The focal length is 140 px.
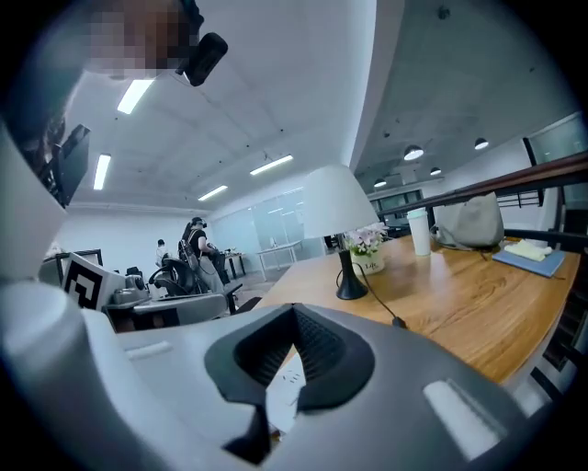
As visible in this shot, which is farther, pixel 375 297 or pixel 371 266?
pixel 371 266

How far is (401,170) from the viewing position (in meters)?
4.827

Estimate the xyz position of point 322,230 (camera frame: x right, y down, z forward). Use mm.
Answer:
(65, -12, 310)

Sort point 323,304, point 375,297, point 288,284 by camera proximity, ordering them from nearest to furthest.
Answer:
point 375,297 → point 323,304 → point 288,284

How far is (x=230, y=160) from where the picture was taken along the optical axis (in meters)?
3.764

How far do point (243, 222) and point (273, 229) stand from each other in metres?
1.219

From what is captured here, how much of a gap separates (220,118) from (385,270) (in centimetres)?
366.0

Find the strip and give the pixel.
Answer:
(289, 378)

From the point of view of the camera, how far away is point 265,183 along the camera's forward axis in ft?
15.888

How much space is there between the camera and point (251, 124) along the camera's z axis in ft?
8.801

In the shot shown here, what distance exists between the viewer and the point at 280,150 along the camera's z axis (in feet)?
12.959

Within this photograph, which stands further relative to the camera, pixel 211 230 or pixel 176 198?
pixel 211 230

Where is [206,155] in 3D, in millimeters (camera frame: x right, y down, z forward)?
(-2444, -2219, 3175)

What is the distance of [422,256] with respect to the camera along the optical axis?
1.465ft

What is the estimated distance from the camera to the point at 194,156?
3.003 meters

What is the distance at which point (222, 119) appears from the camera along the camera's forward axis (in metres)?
2.245

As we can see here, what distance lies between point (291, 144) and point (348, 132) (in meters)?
2.226

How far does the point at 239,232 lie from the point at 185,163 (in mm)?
2863
